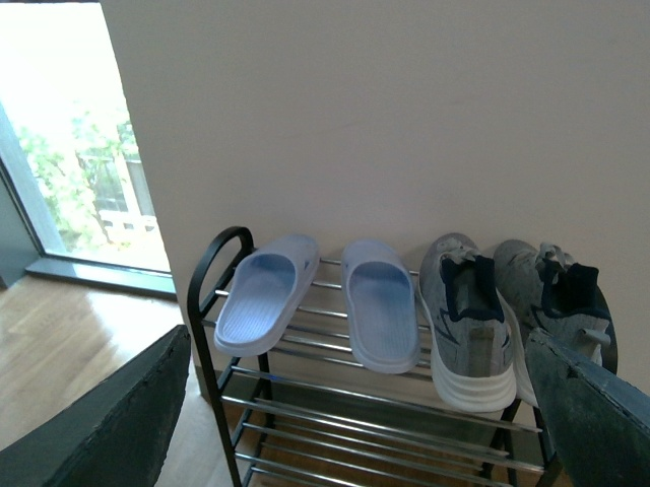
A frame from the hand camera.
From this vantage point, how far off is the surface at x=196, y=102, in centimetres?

The depth is 58.3 cm.

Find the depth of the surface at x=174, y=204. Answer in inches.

Depth: 27.3 in.

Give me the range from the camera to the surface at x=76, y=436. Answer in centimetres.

Close to 6.3 cm.

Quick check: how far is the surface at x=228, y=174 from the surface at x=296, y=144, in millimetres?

approx 126 mm

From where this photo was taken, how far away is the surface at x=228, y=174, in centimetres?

About 63.5 cm from the camera.

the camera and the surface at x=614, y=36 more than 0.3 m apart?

yes

